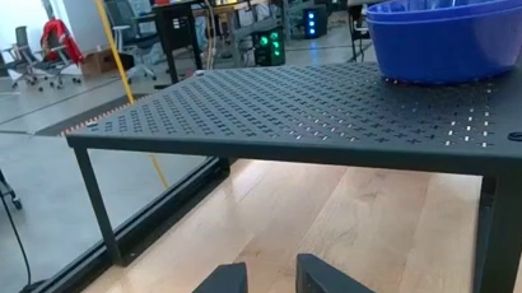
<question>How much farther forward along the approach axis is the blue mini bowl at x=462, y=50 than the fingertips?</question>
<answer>Approx. 191 mm.</answer>
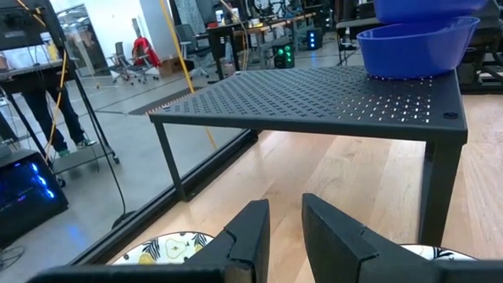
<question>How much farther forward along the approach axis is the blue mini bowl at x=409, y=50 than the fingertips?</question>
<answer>Approx. 189 mm.</answer>
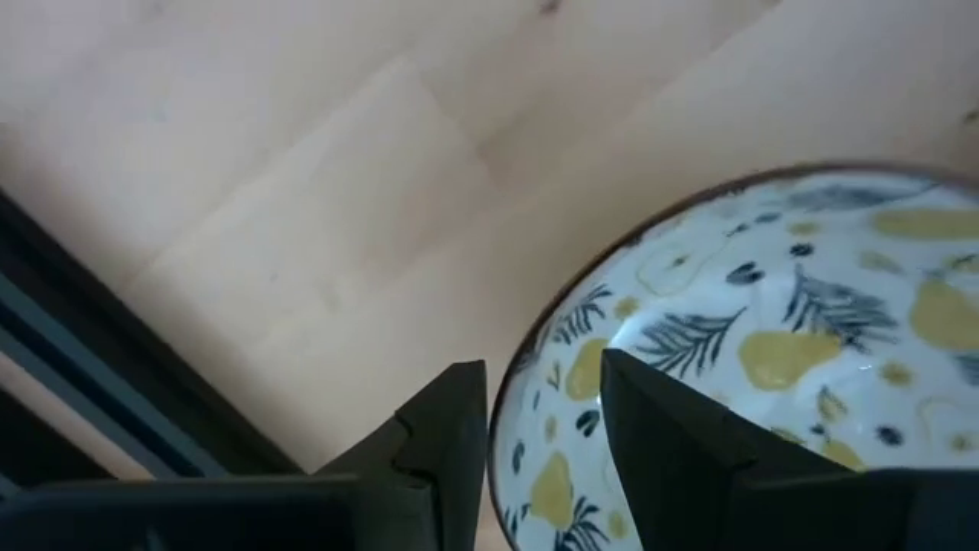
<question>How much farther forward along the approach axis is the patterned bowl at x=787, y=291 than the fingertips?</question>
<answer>Approx. 23 mm.</answer>
